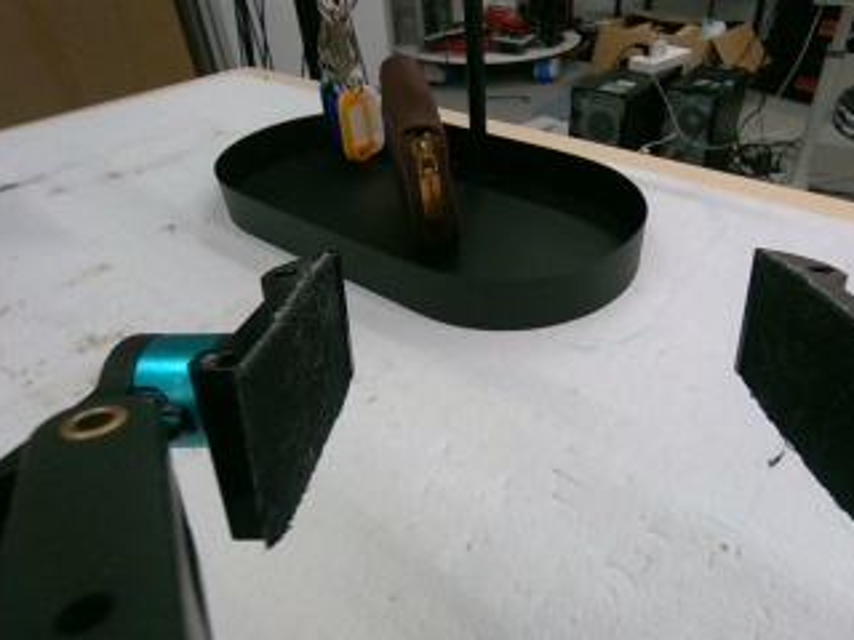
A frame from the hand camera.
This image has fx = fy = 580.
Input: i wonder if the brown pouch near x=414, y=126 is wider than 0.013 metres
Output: yes
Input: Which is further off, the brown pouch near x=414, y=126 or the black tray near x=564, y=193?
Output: the black tray
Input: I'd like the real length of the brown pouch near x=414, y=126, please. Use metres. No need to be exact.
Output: about 0.12 metres
